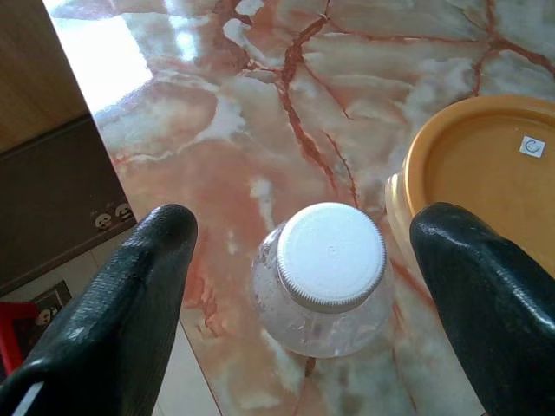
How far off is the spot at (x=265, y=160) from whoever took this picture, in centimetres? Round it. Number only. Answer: 26
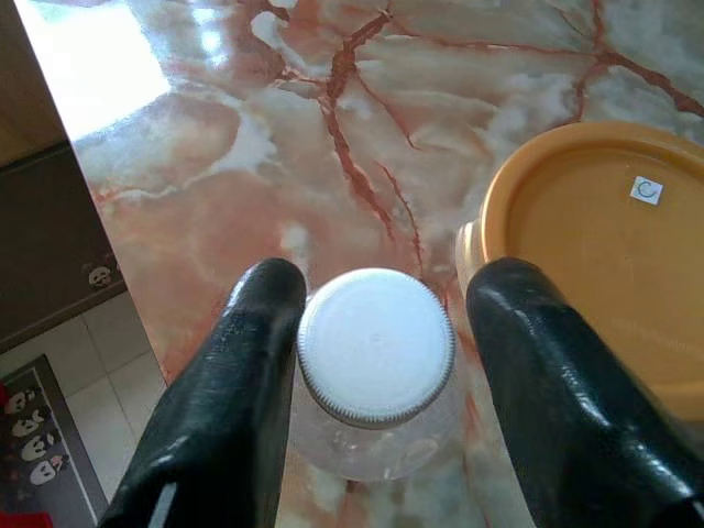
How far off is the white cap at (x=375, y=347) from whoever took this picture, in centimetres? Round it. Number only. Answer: 9
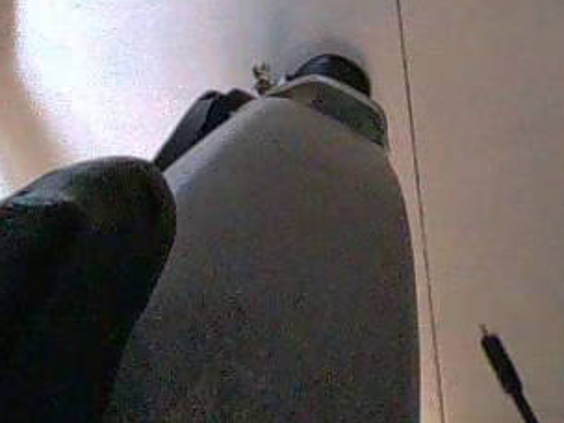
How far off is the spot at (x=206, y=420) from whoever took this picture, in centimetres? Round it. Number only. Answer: 10
